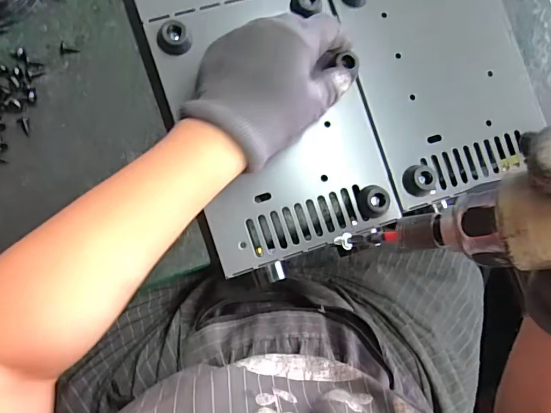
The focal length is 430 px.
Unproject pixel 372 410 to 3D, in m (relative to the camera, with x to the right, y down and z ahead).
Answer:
(0.063, 0.133, 0.275)

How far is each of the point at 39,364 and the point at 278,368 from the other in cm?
15.4

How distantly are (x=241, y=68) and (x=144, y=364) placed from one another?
0.899ft

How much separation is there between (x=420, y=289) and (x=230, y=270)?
0.916 feet

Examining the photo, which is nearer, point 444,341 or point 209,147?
point 209,147

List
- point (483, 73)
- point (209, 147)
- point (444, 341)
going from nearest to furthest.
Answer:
point (209, 147) → point (483, 73) → point (444, 341)

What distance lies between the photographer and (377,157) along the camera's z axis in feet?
1.16

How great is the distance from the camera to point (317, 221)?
33.6 centimetres

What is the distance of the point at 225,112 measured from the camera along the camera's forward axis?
262 millimetres

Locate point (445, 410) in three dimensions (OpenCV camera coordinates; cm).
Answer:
(17.8, 21.5, 44.8)

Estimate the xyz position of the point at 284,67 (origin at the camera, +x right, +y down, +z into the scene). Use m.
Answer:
(0.005, -0.085, 0.266)

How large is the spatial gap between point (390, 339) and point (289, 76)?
1.082 feet

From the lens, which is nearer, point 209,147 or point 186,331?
point 209,147

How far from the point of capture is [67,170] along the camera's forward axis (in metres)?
0.33

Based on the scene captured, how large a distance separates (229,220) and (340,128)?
0.12 meters

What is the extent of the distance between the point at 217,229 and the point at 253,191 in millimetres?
41

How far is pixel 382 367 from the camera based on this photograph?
394 millimetres

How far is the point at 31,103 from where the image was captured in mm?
322

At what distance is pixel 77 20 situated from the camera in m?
0.34

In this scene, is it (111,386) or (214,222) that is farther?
(111,386)

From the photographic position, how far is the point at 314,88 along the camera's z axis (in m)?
0.29

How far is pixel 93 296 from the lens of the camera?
24.3cm

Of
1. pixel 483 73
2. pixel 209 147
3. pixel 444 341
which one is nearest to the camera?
pixel 209 147
